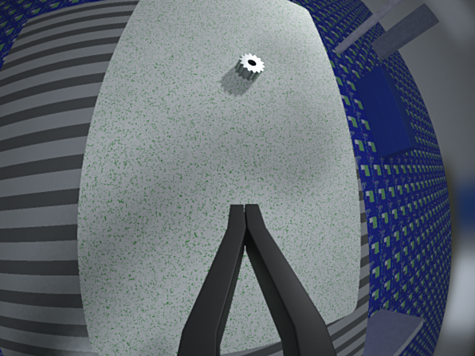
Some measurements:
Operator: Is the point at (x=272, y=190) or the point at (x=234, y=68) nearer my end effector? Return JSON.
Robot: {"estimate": "point at (x=272, y=190)"}
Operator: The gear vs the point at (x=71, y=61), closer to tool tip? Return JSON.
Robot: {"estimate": "gear"}
